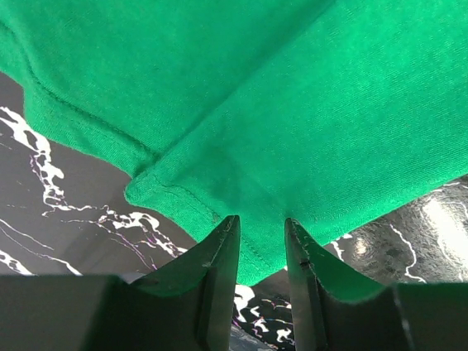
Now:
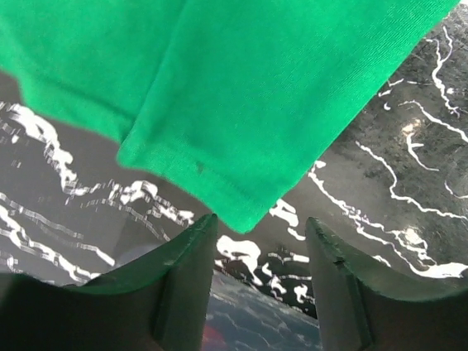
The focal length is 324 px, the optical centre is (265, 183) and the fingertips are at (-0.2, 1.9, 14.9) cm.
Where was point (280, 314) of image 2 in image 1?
out of view
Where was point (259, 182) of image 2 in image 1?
[274, 247]
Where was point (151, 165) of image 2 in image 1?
[162, 205]
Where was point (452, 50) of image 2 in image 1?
out of view
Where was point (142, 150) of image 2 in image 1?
[158, 190]
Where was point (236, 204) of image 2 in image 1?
[245, 261]
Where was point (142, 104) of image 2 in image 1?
[172, 146]
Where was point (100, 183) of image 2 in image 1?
[91, 206]
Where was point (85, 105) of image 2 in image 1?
[103, 134]
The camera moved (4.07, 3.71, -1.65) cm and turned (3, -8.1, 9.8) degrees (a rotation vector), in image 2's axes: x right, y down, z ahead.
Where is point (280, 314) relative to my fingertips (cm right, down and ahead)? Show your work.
In image 1: out of view, so can't triangulate
Estimated depth ≈ 26.3 cm
Right of the camera = (x - centre x) * depth / focal length = (280 - 265) * 26.3 / 324 = 1.2 cm
Down from the camera = (y - centre y) * depth / focal length = (314 - 183) * 26.3 / 324 = 10.6 cm
Offset = (right, down, depth) - fingertips = (1.2, 10.6, 26.3) - (-0.2, 1.9, 14.9) = (1.4, 8.7, 11.4) cm
Between the fingers? no
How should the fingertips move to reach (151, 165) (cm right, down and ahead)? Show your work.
In image 1: (162, 205)
Lens distortion: small
With the camera's turn undone = (162, 205) rotated by (-3, 8.1, -9.8) degrees = (216, 234)
Shift in y = 234 - 165 = 69 px
Pixels from centre = 234 - 183 = 51 px
Depth = (focal length * move down - pixels from centre * move ahead) / shift = (324 * 3.71 - 51 * (-1.65)) / 69 = (1202.04 - (-84.15)) / 69 = 1286.19 / 69 = 18.6 cm
Right of the camera = (x - centre x) * depth / focal length = (151 - 265) * 18.6 / 324 = -6.5 cm
Down from the camera = (y - centre y) * depth / focal length = (165 - 183) * 18.6 / 324 = -1.0 cm
Offset = (right, down, depth) - fingertips = (-6.5, -1.0, 18.6) - (-0.2, 1.9, 14.9) = (-6.3, -2.9, 3.7) cm
Between the fingers? no
